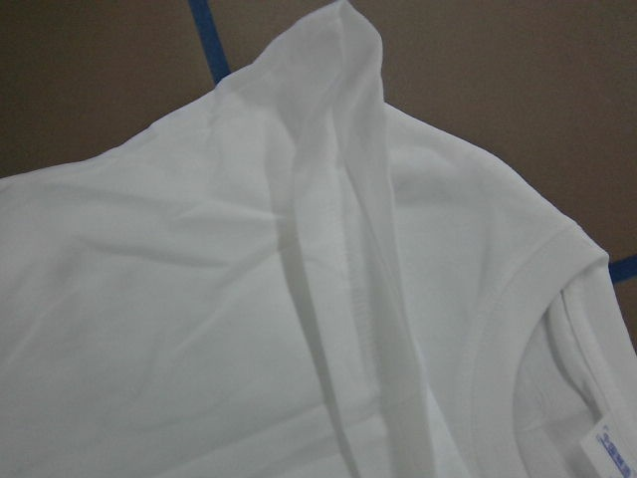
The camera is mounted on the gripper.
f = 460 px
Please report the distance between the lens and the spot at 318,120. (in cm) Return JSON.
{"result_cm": 23.6}

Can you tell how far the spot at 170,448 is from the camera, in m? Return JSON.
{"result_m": 0.187}

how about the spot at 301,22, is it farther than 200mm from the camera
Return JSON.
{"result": true}

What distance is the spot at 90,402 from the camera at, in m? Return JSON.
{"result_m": 0.191}

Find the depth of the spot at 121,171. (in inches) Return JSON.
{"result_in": 8.7}

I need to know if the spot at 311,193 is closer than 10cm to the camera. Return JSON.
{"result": false}

